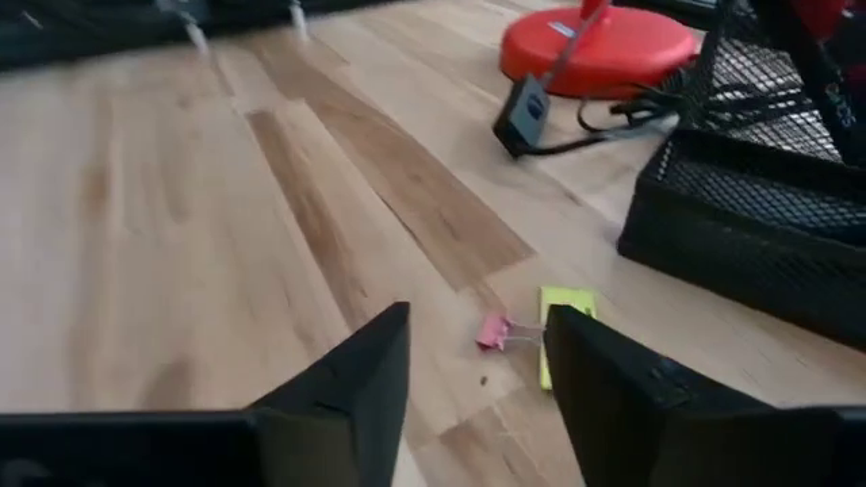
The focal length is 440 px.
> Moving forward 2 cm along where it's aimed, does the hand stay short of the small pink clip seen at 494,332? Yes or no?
Yes.
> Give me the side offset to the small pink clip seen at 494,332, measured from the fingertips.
About 0.9 cm to the right.
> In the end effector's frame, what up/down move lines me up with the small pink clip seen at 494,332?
Shift 3.3 cm down.
